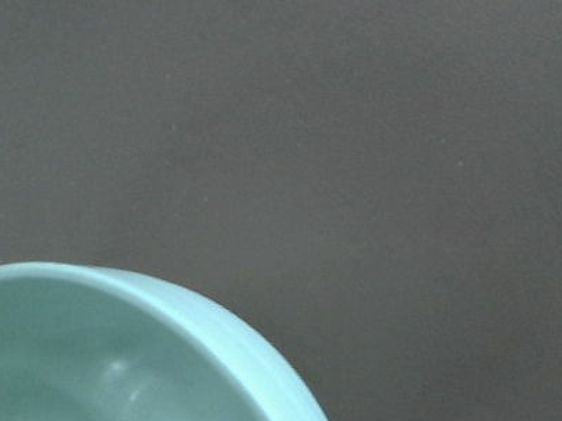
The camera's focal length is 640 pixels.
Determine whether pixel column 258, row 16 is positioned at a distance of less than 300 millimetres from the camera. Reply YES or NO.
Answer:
YES.
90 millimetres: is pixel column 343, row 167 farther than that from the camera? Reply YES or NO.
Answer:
YES.
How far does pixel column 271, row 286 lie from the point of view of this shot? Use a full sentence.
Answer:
The scene depth at pixel column 271, row 286 is 190 millimetres.
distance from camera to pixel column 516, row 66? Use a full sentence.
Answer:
Measured from the camera, pixel column 516, row 66 is 169 millimetres away.
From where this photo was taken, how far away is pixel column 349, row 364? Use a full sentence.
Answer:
Measured from the camera, pixel column 349, row 364 is 185 millimetres away.
